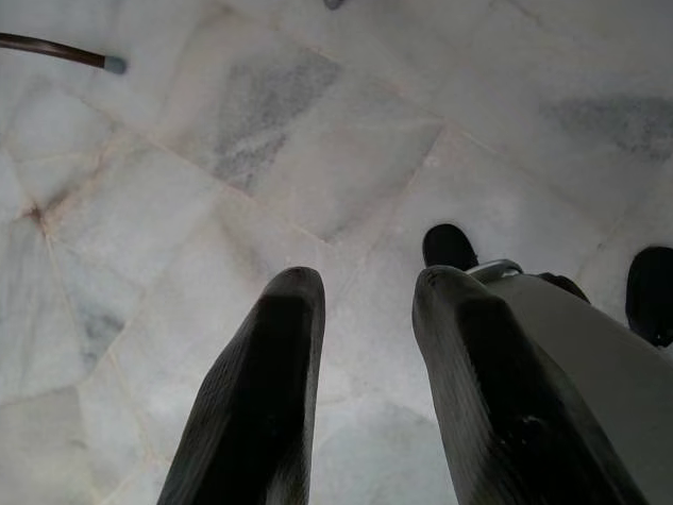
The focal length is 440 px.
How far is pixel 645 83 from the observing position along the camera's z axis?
59.6cm

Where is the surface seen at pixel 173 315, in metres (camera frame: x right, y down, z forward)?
(-0.281, 0.109, 0.748)

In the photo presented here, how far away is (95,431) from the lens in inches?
31.11

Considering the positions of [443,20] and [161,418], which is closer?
[443,20]

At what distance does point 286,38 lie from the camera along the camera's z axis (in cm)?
69.3

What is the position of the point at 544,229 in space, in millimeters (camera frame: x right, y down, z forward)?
(301, -34, 623)

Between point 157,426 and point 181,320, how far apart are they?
0.198 metres

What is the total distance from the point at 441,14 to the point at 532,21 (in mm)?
130

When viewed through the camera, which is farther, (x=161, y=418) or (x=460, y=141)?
(x=161, y=418)

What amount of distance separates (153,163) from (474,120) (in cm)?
53.4

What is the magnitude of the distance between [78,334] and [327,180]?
0.539 metres

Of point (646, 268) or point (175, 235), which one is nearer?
point (646, 268)

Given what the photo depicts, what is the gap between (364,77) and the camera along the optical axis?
2.194 feet

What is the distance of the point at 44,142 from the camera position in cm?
80.0

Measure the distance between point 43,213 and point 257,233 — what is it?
426 millimetres

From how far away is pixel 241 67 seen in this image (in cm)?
71.0

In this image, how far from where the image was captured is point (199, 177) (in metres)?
0.730

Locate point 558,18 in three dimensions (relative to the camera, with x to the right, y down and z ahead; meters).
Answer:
(0.318, -0.335, 0.614)

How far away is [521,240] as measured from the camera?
0.628 metres

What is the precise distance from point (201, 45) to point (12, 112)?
40.7 cm

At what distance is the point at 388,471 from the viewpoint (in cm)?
68.3
